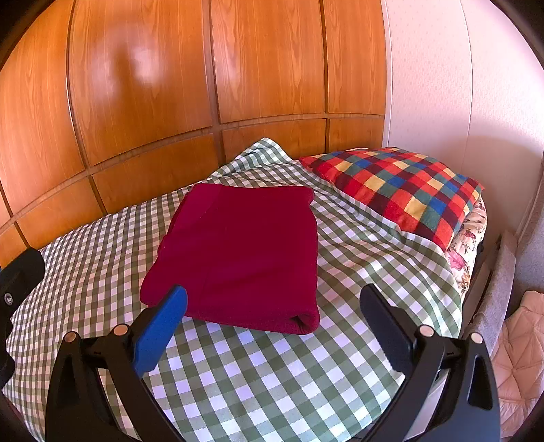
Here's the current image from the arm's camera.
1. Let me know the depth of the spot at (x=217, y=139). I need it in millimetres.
576 millimetres, roughly.
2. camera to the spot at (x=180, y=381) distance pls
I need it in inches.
Roughly 6.4 inches from the viewpoint.
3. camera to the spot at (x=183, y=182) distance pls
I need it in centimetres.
About 59.1 centimetres.
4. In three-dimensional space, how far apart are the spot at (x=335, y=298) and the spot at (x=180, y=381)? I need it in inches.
About 8.5 inches, straight-line.
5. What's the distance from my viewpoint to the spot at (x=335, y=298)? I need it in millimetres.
253 millimetres from the camera.
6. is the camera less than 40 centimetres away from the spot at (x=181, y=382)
Yep.
